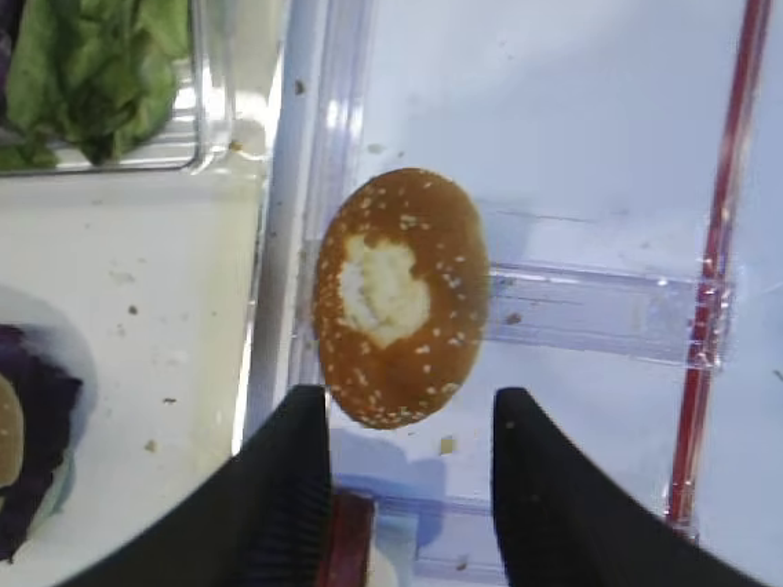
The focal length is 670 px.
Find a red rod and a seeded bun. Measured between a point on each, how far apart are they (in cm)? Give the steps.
Red rod: at (731, 160), depth ≈ 28.7 cm
Seeded bun: at (400, 295), depth ≈ 21.4 cm
Offset in the image plane ≈ 14.8 cm
Depth offset = 28.7 − 21.4 = 7.3 cm
Straight-line distance = √(offset in the image plane² + depth offset²) = √(14.8² + 7.3²) = 16.5 cm
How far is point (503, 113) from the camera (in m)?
0.287
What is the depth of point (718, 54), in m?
0.283
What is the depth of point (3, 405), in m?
0.256
